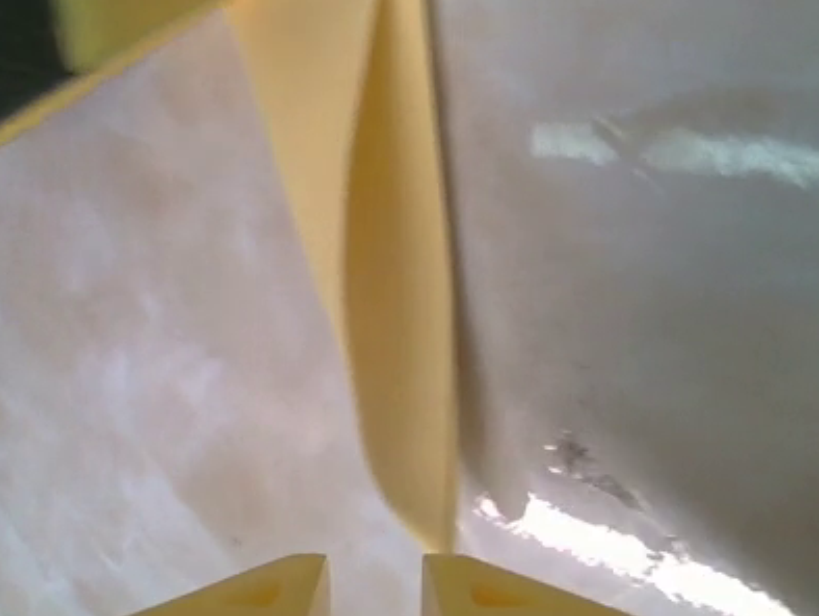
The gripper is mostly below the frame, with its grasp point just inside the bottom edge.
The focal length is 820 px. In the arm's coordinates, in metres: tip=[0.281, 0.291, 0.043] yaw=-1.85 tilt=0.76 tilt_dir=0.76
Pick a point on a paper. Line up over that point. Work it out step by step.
Paper: pixel (385, 234)
Where the gripper would land: (509, 515)
Gap right in the image ≈ -0.021 m
Gap up in the image ≈ 0.039 m
Image right, in the arm's axes = (cos(yaw), sin(yaw)) = (cos(-1.85), sin(-1.85)) = (-0.276, -0.961)
Image up, in the arm's axes = (-sin(yaw), cos(yaw)) = (0.961, -0.276)
Move = gap right × image right + gap up × image up = -0.021 × (-0.276, -0.961) + 0.039 × (0.961, -0.276) = (0.043, 0.009) m
Target = tip + move = (0.281, 0.291) + (0.043, 0.009) = (0.324, 0.300) m
Distance to move = √(0.043² + 0.009²) = 0.044 m
Lined up before moving (within 0.02 m)? 0.044 ≥ 0.02, so no
